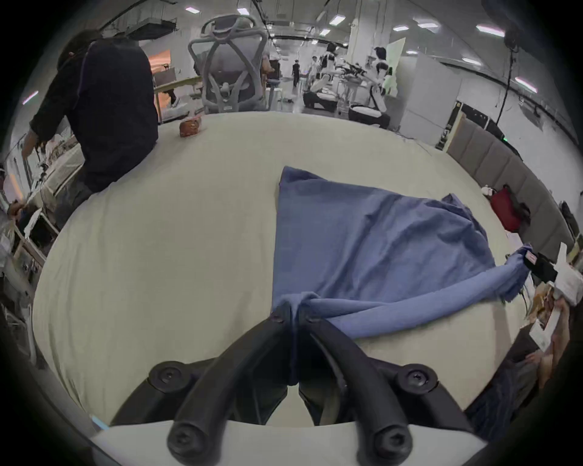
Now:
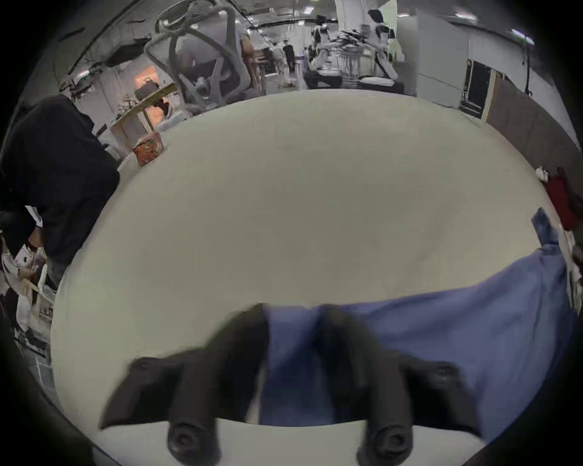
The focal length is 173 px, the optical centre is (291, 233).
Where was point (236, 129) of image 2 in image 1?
[262, 130]
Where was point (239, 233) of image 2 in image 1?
[275, 172]
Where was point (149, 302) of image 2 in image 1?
[222, 191]
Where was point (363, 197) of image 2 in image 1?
[328, 169]
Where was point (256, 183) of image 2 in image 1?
[280, 157]
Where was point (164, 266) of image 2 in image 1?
[233, 179]
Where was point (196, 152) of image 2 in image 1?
[237, 137]
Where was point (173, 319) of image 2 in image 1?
[241, 196]
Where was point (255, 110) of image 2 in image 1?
[272, 121]
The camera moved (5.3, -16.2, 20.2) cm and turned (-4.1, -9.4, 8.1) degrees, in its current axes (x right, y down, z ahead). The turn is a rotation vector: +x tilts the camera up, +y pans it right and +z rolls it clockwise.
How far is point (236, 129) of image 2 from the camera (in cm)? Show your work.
Match in image 1: (262, 130)
Lens distortion: too large to triangulate
Depth by eye ≈ 33.0 cm
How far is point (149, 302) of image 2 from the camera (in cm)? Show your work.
Match in image 1: (222, 191)
Lens distortion: too large to triangulate
Depth by eye ≈ 13.2 cm
